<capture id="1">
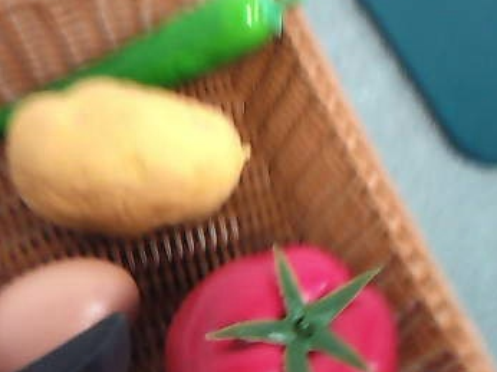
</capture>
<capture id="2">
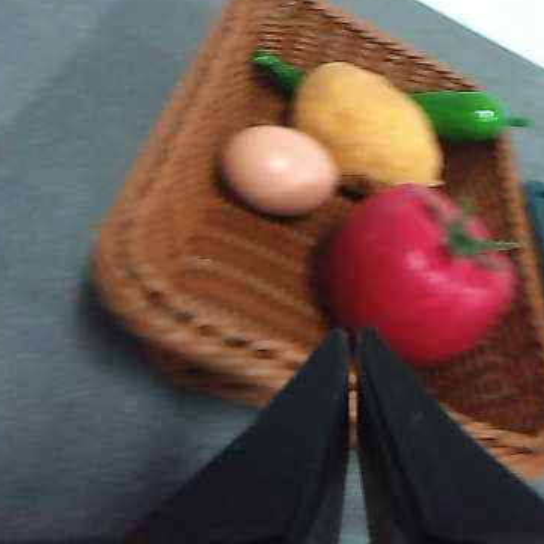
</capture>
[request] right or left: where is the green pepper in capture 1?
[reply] Left
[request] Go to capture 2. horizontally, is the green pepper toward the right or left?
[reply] Right
